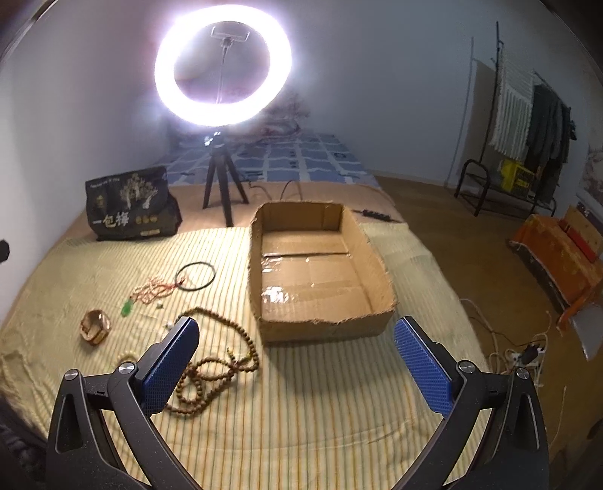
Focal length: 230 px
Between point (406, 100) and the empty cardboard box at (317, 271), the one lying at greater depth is point (406, 100).
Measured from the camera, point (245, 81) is 34 cm away.
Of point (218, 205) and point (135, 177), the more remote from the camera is point (218, 205).
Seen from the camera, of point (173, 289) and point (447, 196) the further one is point (447, 196).
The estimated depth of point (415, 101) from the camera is 134 cm.
